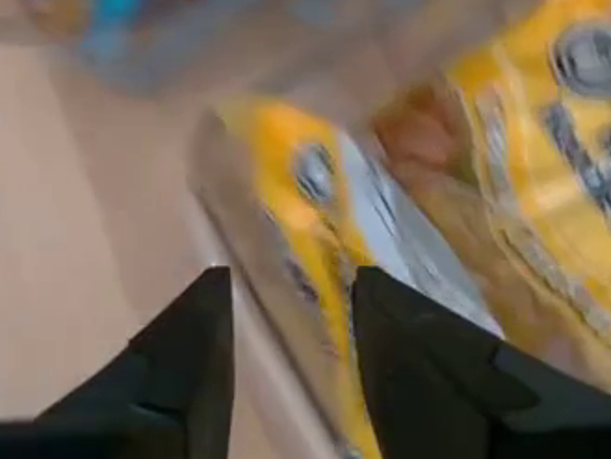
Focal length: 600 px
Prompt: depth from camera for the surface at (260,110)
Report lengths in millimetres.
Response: 145

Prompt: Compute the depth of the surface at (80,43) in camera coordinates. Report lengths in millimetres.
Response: 211

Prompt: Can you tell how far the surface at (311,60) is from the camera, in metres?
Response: 0.268

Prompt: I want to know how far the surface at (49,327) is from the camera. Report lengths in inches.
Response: 10.3

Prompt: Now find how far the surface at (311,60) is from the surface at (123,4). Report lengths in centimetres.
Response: 9.6

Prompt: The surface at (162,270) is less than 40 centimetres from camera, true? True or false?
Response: true

